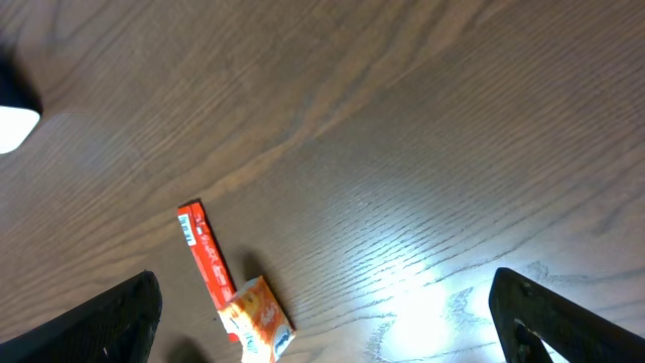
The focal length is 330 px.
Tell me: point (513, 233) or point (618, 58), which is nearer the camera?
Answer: point (618, 58)
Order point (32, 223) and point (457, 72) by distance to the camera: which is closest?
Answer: point (457, 72)
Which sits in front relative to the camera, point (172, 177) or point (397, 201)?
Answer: point (397, 201)
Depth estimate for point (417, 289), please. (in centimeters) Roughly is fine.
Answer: 29
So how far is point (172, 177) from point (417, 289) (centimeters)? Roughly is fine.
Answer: 27
